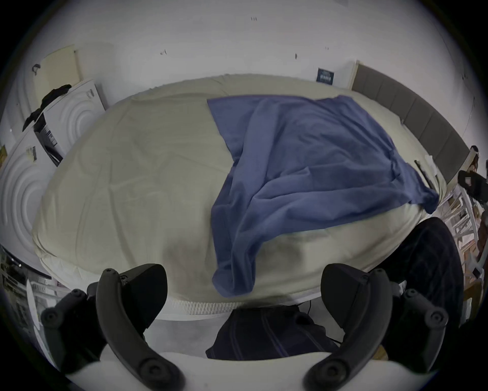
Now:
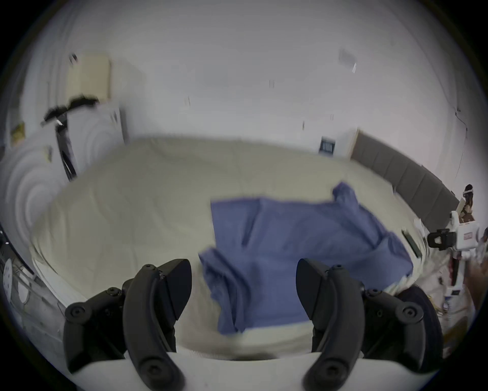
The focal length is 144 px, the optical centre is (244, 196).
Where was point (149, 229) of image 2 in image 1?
[129, 166]
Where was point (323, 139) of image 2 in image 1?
[320, 69]
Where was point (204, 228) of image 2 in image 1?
[187, 147]
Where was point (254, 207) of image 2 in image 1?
[246, 119]
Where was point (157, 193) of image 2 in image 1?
[138, 133]
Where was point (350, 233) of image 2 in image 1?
[363, 147]
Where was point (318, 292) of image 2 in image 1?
on the gripper
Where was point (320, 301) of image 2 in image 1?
on the gripper
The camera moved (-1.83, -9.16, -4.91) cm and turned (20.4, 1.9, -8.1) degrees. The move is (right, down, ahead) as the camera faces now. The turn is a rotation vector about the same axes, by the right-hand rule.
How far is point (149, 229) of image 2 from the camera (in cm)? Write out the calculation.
Same point in image 1: (129, 166)
Lens distortion: too large to triangulate
Depth by eye: about 29.3 cm
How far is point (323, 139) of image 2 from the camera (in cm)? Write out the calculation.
Same point in image 1: (320, 69)
Lens distortion: too large to triangulate
Depth by eye: about 117.1 cm
